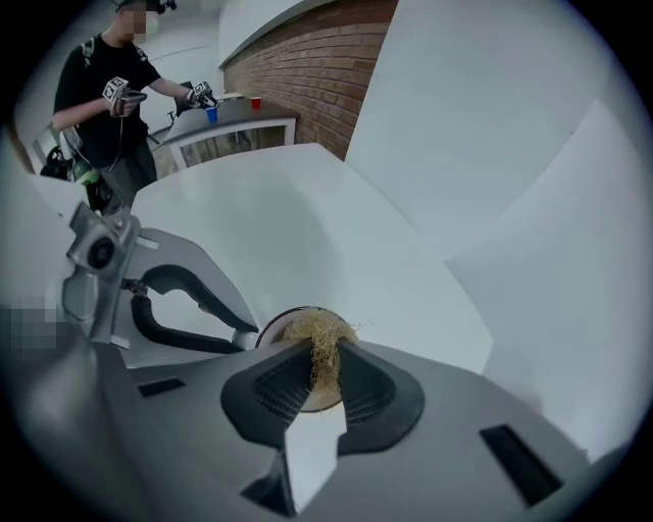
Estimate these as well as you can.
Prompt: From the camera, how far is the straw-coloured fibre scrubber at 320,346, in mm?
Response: around 99 millimetres

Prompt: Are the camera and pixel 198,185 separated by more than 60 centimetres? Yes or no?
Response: no

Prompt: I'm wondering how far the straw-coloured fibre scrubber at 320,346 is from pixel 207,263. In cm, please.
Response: around 11.0 centimetres

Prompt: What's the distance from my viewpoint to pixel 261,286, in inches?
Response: around 8.5 inches

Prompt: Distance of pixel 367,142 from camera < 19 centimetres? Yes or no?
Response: no

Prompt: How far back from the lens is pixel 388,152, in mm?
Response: around 311 millimetres

